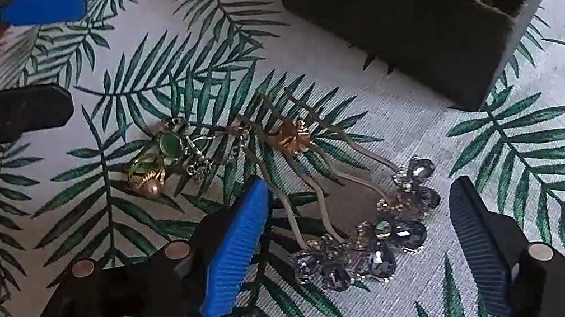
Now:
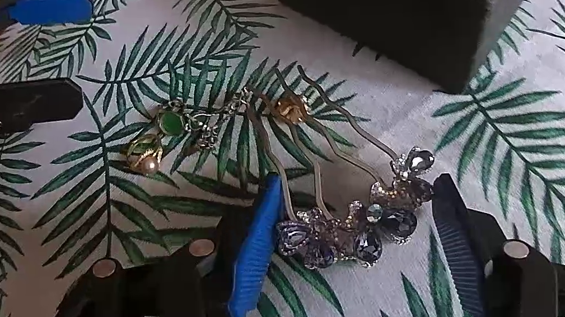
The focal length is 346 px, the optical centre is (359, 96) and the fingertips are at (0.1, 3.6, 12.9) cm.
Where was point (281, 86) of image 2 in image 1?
[289, 101]
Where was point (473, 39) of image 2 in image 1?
[492, 55]
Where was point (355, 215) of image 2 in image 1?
[365, 235]
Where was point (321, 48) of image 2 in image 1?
[330, 60]
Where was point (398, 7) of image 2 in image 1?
[412, 21]
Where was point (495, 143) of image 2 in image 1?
[512, 164]
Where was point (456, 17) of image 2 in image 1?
[471, 29]
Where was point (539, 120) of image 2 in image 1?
[556, 138]
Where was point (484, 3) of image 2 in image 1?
[505, 20]
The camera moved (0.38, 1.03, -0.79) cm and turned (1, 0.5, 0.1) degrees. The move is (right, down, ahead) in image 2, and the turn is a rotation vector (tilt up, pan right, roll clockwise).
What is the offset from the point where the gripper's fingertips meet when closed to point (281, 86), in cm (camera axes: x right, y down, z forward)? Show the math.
Same point in image 1: (289, 101)
Lens distortion: small
Corrected for the turn = (289, 101) rotated by (-1, -0.5, -0.1) degrees = (286, 107)
Shift in y = 107 − 86 = 21 px
Pixels from centre = 107 − 96 = 11 px
Depth = (focal length × move down − pixels from centre × move ahead) ÷ shift = (346 × 1.03 − 11 × (-0.79)) ÷ 21 = (356.38 − (-8.69)) ÷ 21 = 365.07 ÷ 21 = 17.4 cm
Right of the camera = (x − centre x) × depth ÷ focal length = (281 − 359) × 17.4 ÷ 346 = -3.9 cm
Down from the camera = (y − centre y) × depth ÷ focal length = (86 − 96) × 17.4 ÷ 346 = -0.5 cm
Offset = (right, down, depth) − fingertips = (-3.9, -0.5, 17.4) − (0.1, 3.6, 12.9) = (-4.0, -4.1, 4.5) cm
Between the fingers? no
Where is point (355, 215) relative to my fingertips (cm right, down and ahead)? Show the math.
Same point in image 1: (365, 235)
Lens distortion: too large to triangulate
Estimated depth ≈ 11.3 cm
Right of the camera ≈ -0.1 cm
Down from the camera ≈ 4.1 cm
Offset = (right, down, depth) − fingertips = (-0.1, 4.1, 11.3) − (0.1, 3.6, 12.9) = (-0.2, 0.5, -1.6) cm
Between the fingers? yes
